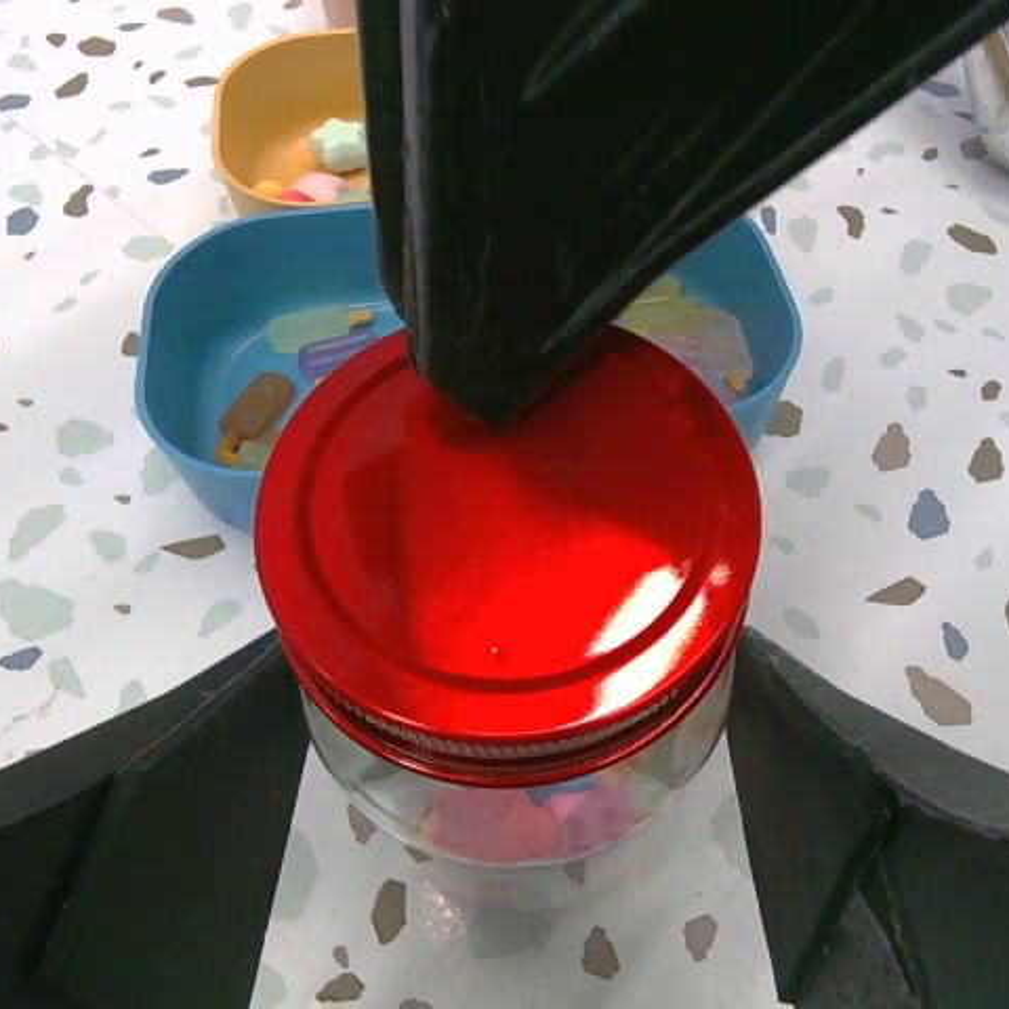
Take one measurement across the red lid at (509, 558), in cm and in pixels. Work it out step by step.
Actual size ~ 5.8 cm
Endpoints: (257, 561), (755, 556)
Apparent size = sqrt((755 - 257)**2 + (561 - 556)**2) = 498 px
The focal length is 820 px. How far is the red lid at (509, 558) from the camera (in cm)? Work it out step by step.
Depth = focal length * actual size / apparent size = 820 * 5.8 / 498 = 9.6 cm
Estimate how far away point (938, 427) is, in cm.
27.5
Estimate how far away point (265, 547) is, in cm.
9.6
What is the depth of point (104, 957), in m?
0.078
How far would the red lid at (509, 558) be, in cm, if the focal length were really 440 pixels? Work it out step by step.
Depth = focal length * actual size / apparent size = 440 * 5.8 / 498 = 5.1 cm
